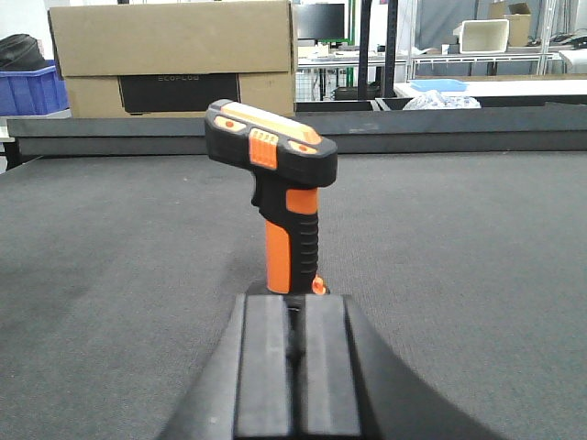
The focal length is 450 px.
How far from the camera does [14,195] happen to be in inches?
29.99

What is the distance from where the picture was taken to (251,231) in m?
0.583

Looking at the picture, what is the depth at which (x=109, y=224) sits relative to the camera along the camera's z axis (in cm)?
62.6

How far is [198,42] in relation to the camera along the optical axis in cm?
91.3

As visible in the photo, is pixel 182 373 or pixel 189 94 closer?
pixel 182 373

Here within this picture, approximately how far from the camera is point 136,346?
0.373m

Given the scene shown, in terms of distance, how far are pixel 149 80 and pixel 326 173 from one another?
0.733 m

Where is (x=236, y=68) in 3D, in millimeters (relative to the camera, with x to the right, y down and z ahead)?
(-118, -287, 932)

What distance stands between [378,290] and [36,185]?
66.4 centimetres

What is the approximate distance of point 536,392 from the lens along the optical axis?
1.026 ft

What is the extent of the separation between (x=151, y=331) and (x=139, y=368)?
0.047m

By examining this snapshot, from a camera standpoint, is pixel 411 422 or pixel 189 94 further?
pixel 189 94

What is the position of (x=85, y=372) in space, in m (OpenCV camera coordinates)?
(-0.156, 0.123, 0.346)

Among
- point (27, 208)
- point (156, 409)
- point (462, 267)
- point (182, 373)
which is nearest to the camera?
point (156, 409)

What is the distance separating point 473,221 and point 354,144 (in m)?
0.387

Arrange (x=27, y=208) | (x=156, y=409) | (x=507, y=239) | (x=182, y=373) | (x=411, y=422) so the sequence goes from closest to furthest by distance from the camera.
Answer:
(x=411, y=422) → (x=156, y=409) → (x=182, y=373) → (x=507, y=239) → (x=27, y=208)

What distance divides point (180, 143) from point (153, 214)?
349 mm

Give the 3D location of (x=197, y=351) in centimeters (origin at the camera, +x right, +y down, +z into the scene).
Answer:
(-7.6, 11.4, 36.4)

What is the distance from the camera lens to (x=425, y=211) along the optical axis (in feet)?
2.051

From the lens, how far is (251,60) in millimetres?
926

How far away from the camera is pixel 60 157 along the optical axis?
100.3cm

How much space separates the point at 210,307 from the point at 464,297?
23.5cm

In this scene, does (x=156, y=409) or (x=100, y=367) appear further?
(x=100, y=367)
